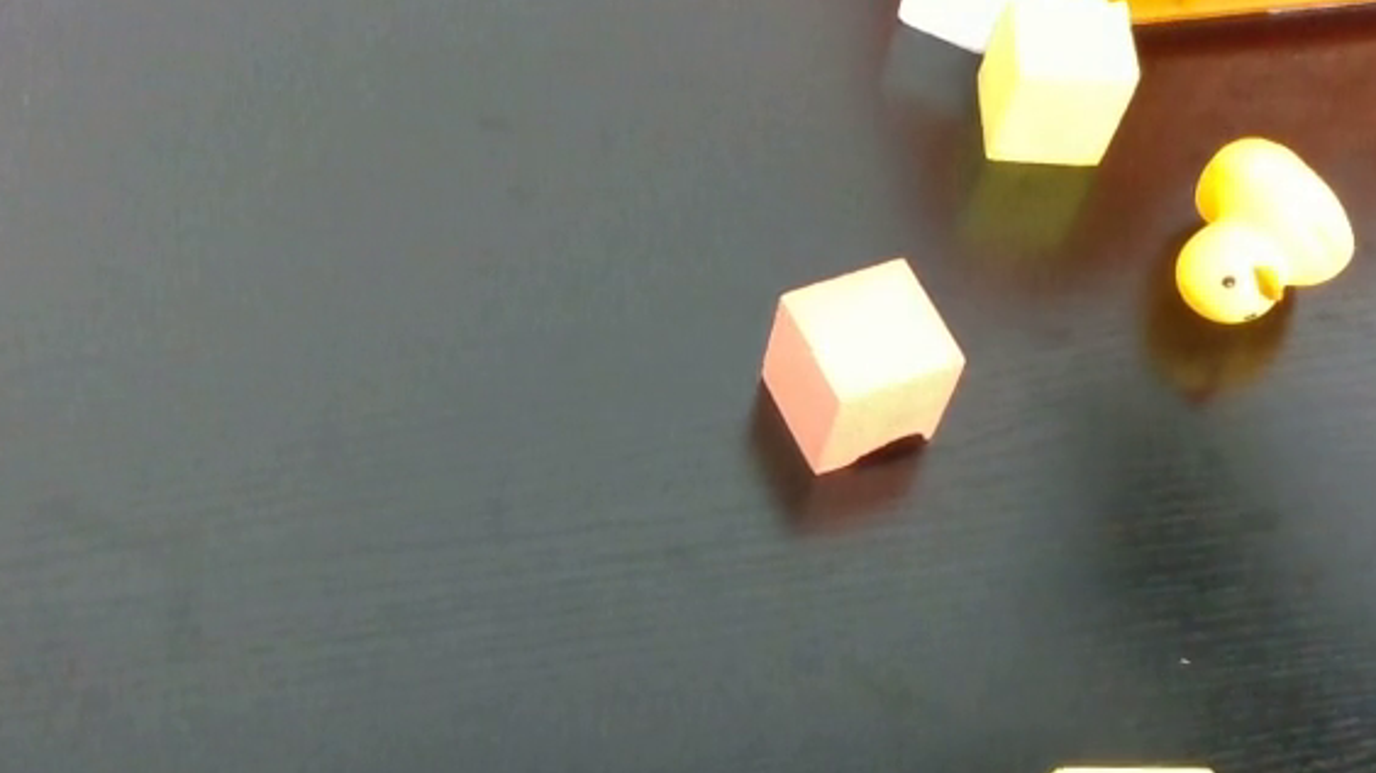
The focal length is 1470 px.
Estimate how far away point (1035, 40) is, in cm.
45.8
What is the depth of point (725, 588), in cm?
39.5
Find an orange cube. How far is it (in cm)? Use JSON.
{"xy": [864, 362], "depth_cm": 38.8}
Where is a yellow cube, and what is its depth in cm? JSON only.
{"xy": [1060, 64], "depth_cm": 45.3}
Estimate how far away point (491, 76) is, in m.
0.489
